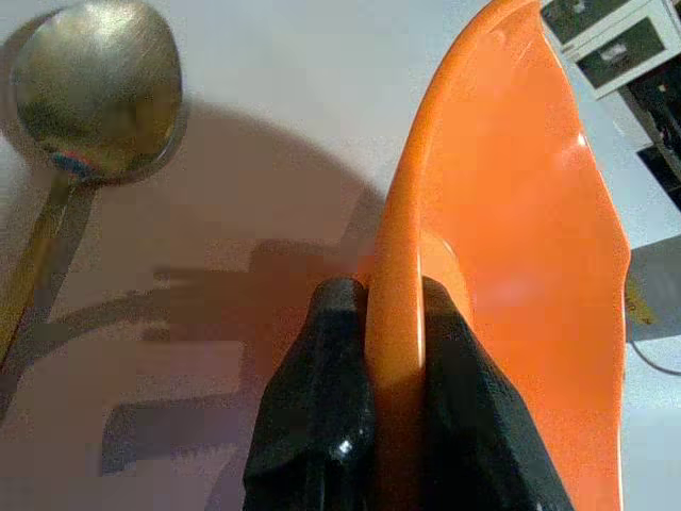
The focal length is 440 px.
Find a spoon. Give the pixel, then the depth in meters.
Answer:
(90, 91), 0.116 meters

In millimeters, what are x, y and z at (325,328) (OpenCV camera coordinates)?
(-3, 11, 68)

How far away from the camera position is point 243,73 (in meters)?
0.158

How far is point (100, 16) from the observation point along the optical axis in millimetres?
123

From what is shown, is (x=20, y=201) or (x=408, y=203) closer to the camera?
(x=408, y=203)

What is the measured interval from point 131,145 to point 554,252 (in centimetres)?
17.7

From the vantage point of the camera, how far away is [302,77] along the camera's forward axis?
181 millimetres

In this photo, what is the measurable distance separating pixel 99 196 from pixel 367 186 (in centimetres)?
10.6

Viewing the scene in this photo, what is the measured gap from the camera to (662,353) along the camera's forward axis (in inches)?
15.24

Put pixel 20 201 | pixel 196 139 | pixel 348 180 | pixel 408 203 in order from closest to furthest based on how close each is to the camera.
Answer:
pixel 408 203, pixel 20 201, pixel 196 139, pixel 348 180

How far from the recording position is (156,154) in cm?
12.2

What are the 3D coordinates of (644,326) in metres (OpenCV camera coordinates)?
(0.234, 0.054, 0.334)

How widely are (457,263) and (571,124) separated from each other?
0.071m

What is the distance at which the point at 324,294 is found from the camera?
0.077 m

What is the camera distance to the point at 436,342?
6.7cm

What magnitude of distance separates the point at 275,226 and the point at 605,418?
6.37 inches

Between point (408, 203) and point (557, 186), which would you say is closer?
point (408, 203)

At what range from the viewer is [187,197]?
0.129 metres
